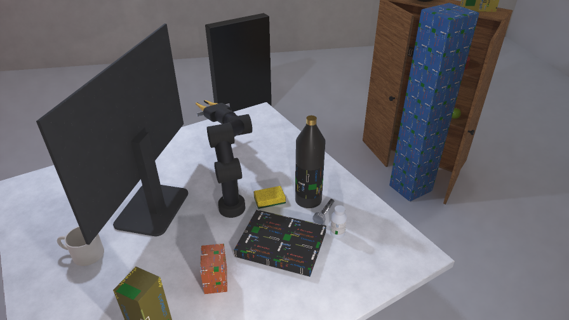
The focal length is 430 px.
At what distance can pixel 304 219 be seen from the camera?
134.1cm

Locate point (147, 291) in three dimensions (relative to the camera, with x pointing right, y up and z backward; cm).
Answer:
(-28.7, -27.5, -90.0)

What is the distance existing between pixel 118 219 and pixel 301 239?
575 millimetres

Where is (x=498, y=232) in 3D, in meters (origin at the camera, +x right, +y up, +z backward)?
(1.097, -0.373, -2.206)

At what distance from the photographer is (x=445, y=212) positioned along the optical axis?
2.33 m

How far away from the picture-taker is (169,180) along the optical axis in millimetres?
1498

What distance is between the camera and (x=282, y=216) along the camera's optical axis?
131.1cm

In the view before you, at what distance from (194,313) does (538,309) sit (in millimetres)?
1548

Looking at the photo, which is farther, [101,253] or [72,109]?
[101,253]

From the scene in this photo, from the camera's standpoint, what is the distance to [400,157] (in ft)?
7.68

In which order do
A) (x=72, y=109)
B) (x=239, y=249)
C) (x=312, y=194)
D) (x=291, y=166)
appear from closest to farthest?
(x=72, y=109) < (x=239, y=249) < (x=312, y=194) < (x=291, y=166)

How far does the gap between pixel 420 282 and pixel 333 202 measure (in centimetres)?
35.9

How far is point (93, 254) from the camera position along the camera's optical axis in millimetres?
1191

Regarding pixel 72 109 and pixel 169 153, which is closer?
pixel 72 109

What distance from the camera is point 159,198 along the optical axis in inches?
53.12

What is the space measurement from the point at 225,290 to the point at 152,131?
528 millimetres

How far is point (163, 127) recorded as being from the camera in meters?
1.37

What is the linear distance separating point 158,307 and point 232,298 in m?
0.21

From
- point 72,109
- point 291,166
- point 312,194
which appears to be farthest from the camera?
point 291,166

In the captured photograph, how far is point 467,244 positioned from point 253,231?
53.31 inches

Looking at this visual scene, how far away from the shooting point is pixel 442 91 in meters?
2.01

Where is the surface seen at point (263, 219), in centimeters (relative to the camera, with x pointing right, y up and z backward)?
(-6.2, -18.0, -130.0)
